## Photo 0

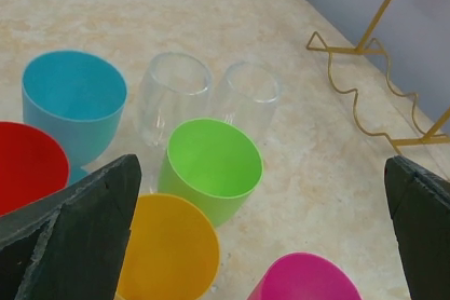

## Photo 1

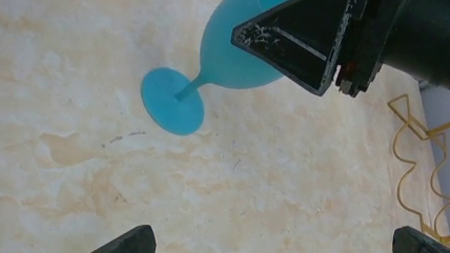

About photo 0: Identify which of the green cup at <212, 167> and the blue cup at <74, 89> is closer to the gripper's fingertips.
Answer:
The green cup.
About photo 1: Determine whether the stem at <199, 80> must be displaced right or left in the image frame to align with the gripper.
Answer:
Right.
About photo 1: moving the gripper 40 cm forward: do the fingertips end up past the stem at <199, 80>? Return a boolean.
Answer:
True
